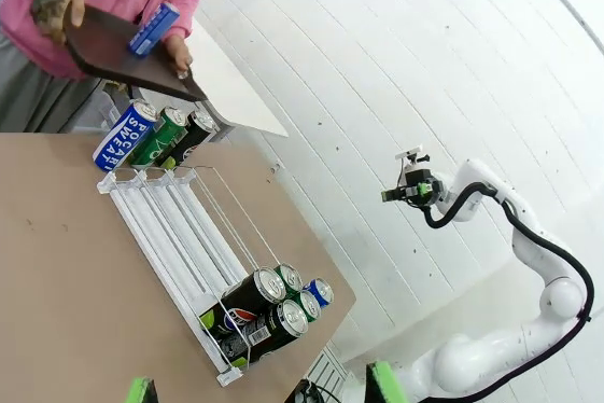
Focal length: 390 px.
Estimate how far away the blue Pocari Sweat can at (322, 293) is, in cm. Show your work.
Physical span ≈ 4.9 cm
Opposite edges: (311, 281), (330, 302)
Span in pixels = √((330 − 311)² + (302 − 281)²) = 28 px
Distance from the camera = focal length × physical span / span in pixels = 390 × 4.9 / 28 = 68.3 cm
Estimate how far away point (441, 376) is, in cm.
86.3
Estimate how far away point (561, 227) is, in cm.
165.1
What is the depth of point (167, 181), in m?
0.73
